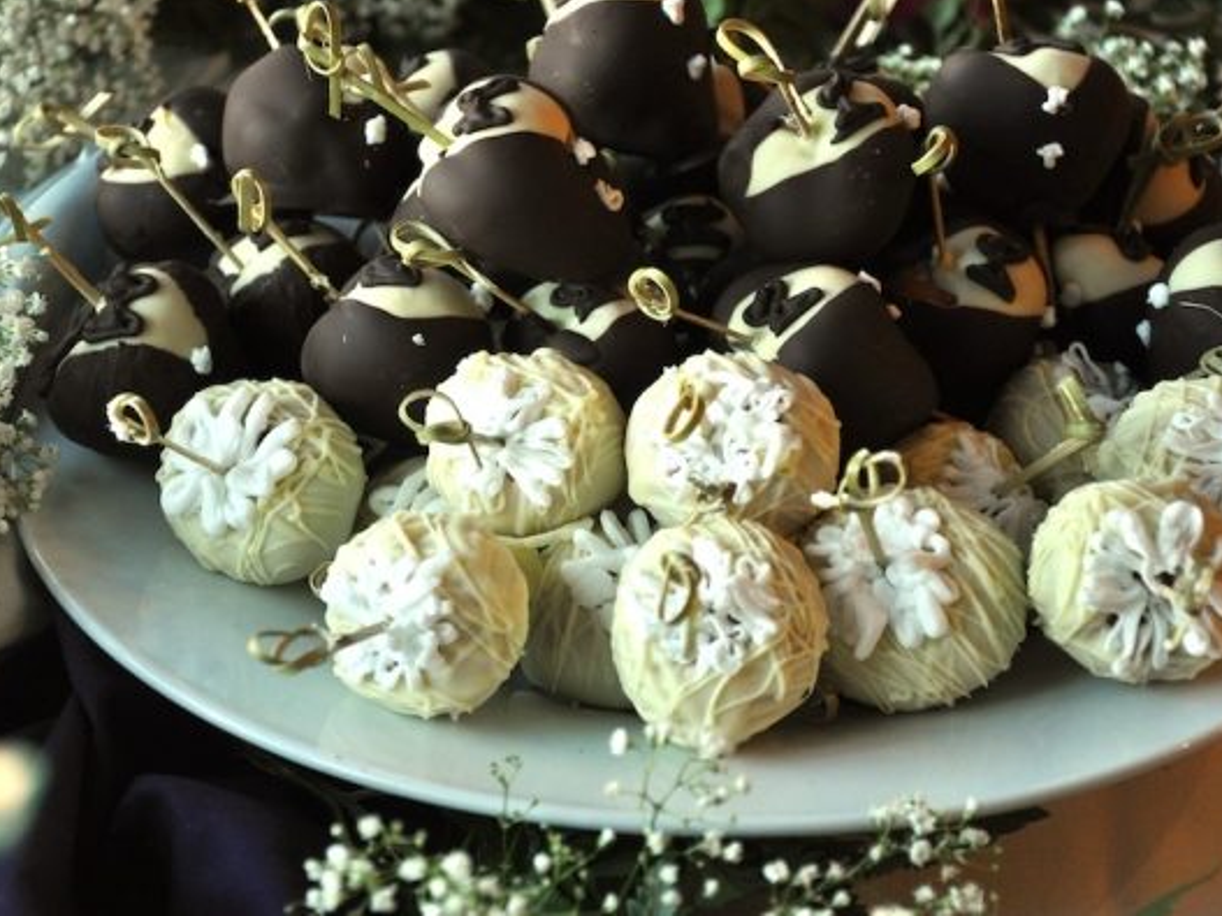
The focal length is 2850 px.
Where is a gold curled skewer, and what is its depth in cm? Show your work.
Location: (355, 70)
Endpoints: (297, 15), (446, 147)
Apparent size = √((446 - 297)² + (147 - 15)²) = 199 px
Actual size ≈ 3.9 cm
Distance = focal length · actual size / apparent size = 2850 · 3.9 / 199 = 55.9 cm
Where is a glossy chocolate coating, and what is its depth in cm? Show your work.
Location: (522, 193)
Endpoints: (441, 121), (622, 277)
Apparent size = √((622 - 441)² + (277 - 121)²) = 239 px
Actual size ≈ 4.7 cm
Distance = focal length · actual size / apparent size = 2850 · 4.7 / 239 = 56.0 cm
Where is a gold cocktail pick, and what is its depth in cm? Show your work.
Location: (117, 154)
Endpoints: (40, 103), (239, 263)
Apparent size = √((239 - 40)² + (263 - 103)²) = 255 px
Actual size ≈ 5.3 cm
Distance = focal length · actual size / apparent size = 2850 · 5.3 / 255 = 59.2 cm
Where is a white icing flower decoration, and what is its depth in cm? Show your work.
Location: (1158, 587)
Endpoints: (1132, 511), (1167, 664)
Apparent size = √((1167 - 1132)² + (664 - 511)²) = 157 px
Actual size ≈ 2.9 cm
Distance = focal length · actual size / apparent size = 2850 · 2.9 / 157 = 52.6 cm
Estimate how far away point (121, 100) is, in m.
0.733
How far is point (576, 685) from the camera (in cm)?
53.9
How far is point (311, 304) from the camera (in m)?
0.595
